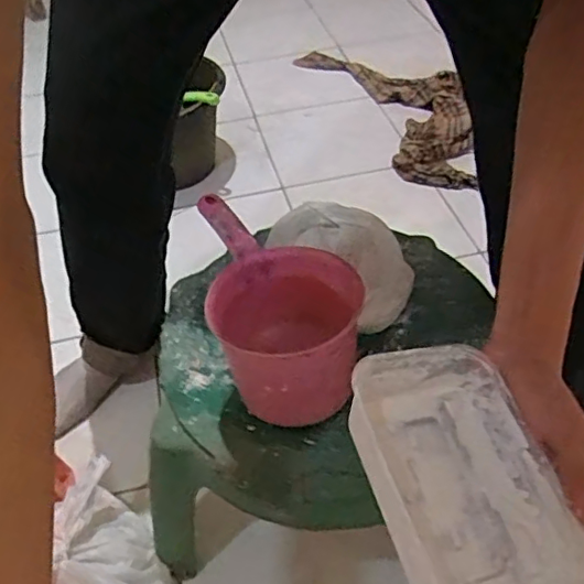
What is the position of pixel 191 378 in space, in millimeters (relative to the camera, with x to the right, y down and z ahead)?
(-104, 89, 637)

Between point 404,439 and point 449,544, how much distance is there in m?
0.071

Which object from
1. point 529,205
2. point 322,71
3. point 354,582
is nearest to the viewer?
point 529,205

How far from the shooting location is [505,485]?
0.413m

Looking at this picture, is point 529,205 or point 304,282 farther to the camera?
point 304,282

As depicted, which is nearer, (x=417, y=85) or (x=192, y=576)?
(x=192, y=576)

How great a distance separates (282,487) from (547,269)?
11.79 inches

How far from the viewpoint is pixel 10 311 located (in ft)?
0.873

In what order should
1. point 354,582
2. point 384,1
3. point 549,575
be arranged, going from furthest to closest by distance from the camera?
1. point 384,1
2. point 354,582
3. point 549,575

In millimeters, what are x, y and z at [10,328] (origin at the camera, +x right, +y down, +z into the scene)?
(-120, 16, 264)

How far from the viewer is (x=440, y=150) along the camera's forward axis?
130.3 centimetres

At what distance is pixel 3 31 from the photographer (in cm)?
23.3

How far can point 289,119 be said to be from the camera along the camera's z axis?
1506 millimetres

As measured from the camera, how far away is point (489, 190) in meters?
0.609

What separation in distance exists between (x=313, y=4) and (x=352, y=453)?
160.5 centimetres

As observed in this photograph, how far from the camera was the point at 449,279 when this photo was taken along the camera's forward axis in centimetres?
72.6

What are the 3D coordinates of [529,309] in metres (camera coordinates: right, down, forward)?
(0.166, 0.012, 0.433)

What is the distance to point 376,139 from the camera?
144.9 centimetres

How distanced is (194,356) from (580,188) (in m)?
0.411

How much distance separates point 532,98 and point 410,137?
0.954m

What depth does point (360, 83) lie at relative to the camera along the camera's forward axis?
157.4cm

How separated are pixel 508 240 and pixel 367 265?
0.822 ft

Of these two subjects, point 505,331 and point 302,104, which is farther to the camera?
point 302,104
